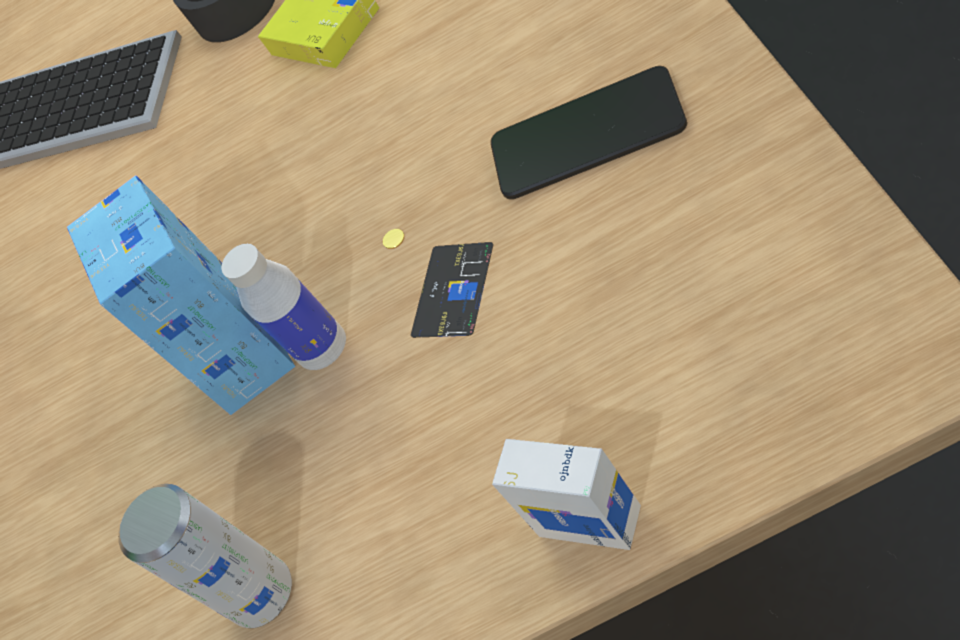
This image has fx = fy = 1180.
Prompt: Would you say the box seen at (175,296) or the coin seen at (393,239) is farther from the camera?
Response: The coin.

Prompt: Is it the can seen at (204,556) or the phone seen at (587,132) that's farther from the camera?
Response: The phone.

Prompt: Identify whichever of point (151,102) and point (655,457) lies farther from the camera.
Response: Point (151,102).

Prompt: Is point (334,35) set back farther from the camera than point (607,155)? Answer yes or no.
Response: Yes.

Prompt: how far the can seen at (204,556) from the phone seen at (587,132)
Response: Roughly 17.5 inches.

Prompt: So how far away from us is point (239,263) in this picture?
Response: Roughly 33.4 inches.

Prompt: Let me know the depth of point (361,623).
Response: Roughly 31.3 inches.

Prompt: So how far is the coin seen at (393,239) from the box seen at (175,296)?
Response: Roughly 8.0 inches.

